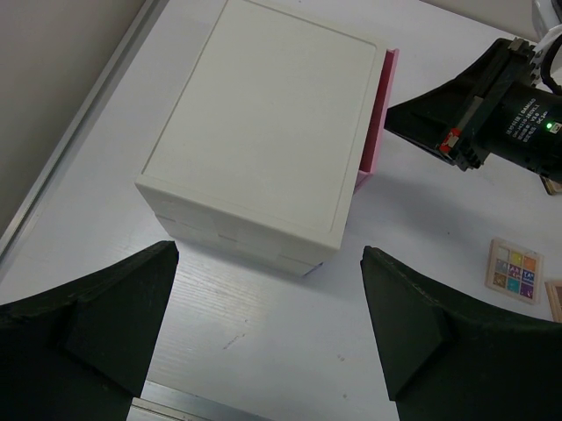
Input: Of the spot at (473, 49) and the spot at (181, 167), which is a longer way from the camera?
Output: The spot at (473, 49).
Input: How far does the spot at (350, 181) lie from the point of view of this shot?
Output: About 288 millimeters.
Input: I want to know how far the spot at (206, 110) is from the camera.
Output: About 294 millimeters.
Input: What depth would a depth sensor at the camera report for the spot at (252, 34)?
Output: About 327 millimeters.
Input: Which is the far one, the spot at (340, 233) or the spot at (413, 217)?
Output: The spot at (413, 217).
